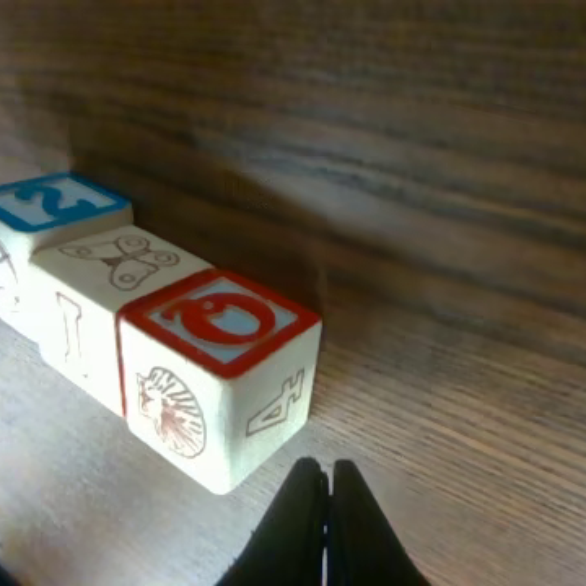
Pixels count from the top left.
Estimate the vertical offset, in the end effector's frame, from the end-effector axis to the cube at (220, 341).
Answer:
Shift 2.1 centimetres up.
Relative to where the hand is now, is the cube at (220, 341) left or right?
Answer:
My answer: left.
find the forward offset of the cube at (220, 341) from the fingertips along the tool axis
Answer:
1.4 centimetres or so.
